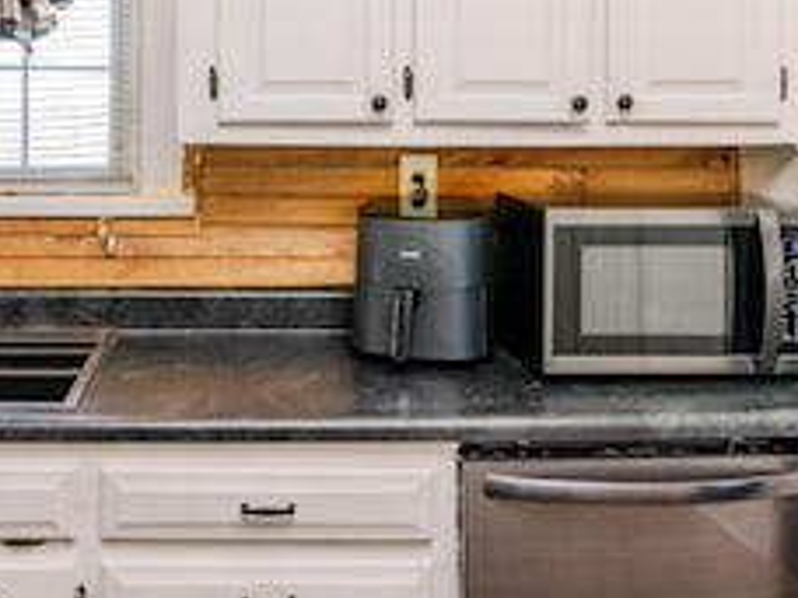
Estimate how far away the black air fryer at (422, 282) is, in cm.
221.5
